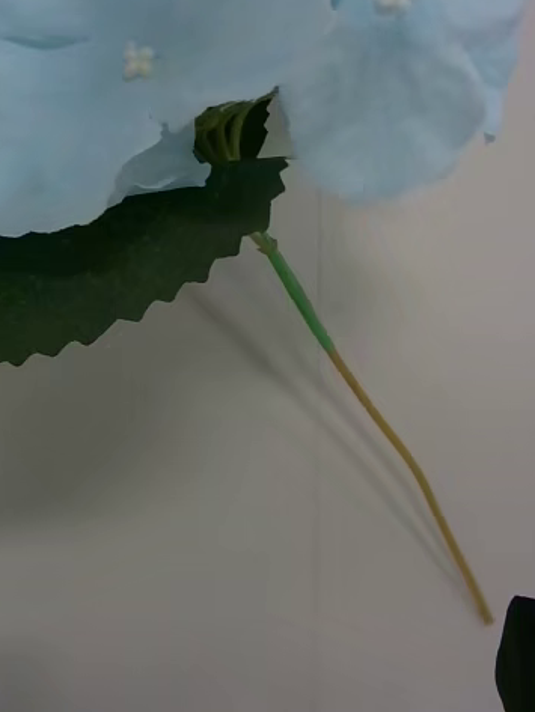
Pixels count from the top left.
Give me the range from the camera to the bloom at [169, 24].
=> ~9.0 cm
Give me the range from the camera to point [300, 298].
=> ~20.2 cm
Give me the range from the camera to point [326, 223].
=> ~21.7 cm
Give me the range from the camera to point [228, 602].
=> ~18.4 cm
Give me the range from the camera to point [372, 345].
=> ~22.4 cm
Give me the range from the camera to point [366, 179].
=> ~11.8 cm
